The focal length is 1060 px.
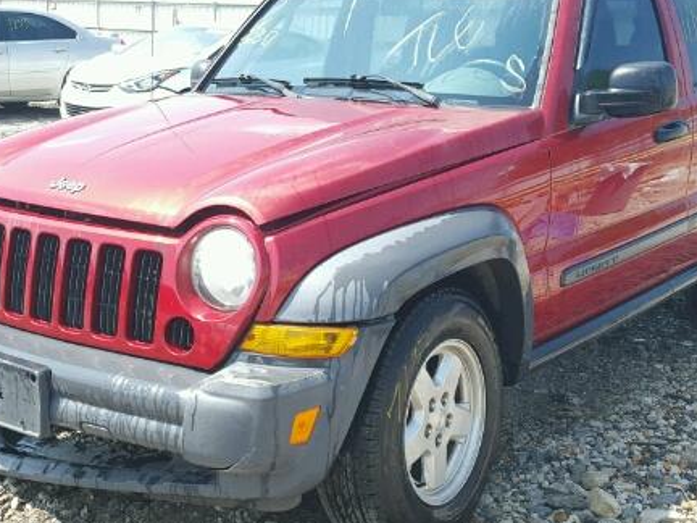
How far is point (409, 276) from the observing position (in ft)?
9.91

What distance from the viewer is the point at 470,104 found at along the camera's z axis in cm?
384

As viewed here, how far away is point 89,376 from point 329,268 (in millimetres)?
753

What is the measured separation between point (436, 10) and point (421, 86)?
0.40 meters

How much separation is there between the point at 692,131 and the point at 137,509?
9.31 feet

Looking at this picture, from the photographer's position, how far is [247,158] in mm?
3237

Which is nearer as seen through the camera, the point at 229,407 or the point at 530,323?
the point at 229,407

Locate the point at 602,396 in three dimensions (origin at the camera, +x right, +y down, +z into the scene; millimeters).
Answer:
(1153, 612, 4859)

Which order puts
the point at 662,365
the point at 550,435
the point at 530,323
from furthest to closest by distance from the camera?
the point at 662,365 → the point at 550,435 → the point at 530,323

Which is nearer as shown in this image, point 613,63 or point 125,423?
point 125,423

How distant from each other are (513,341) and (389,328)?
32.6 inches

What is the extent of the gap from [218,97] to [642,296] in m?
2.00

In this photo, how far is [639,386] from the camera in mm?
5014

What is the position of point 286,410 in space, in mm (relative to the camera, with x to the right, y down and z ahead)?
(-164, 394, 2797)

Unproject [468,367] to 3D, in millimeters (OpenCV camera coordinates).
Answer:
(394, 346, 3491)

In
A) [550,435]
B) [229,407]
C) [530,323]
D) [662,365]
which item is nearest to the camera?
[229,407]

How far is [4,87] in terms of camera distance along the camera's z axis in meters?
14.4

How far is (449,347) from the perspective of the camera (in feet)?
11.0

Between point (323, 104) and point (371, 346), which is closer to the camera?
point (371, 346)

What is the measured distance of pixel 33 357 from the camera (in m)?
3.13

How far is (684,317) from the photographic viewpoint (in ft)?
19.6

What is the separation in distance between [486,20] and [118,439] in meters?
2.16

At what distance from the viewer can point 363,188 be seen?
3112 millimetres
